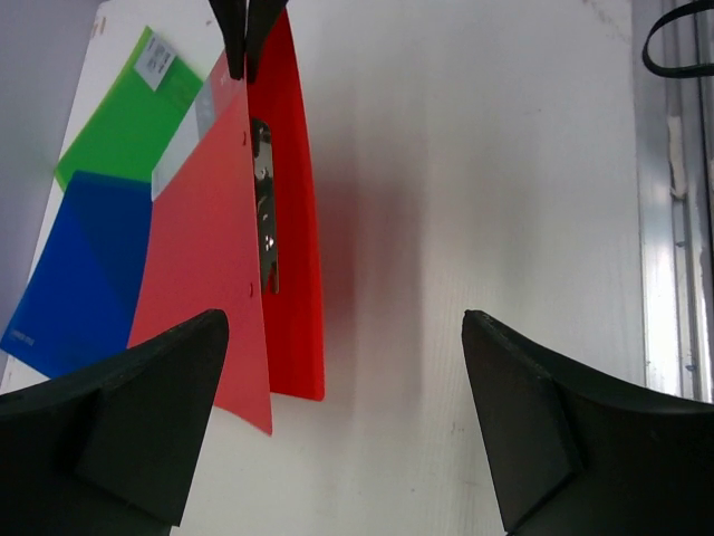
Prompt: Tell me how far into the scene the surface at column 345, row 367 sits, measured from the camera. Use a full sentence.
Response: From the viewpoint of this photo, the surface at column 345, row 367 is 35.2 cm away.

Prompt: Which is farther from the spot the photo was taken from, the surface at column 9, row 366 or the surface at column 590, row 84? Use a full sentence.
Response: Of the surface at column 9, row 366 and the surface at column 590, row 84, the camera is farther from the surface at column 9, row 366.

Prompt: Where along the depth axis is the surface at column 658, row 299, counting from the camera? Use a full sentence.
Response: From where the picture was taken, the surface at column 658, row 299 is about 27.3 cm away.

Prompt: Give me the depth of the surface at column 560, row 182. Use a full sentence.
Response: The surface at column 560, row 182 sits 31.4 cm from the camera.

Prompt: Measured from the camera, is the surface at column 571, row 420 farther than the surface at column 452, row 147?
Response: no

